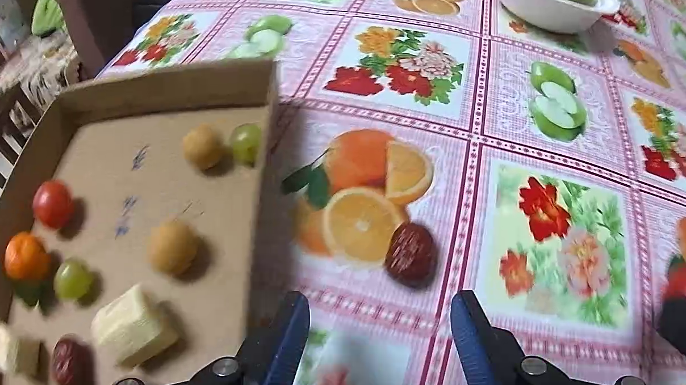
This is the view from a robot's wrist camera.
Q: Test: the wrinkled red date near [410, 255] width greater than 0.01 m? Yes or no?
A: yes
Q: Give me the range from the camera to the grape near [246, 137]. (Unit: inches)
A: roughly 7.3 in
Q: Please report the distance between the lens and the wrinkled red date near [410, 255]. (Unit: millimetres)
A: roughly 157 mm
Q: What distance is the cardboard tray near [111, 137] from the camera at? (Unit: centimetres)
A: roughly 20.5 cm
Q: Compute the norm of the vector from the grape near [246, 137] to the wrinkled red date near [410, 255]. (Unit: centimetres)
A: roughly 11.3 cm
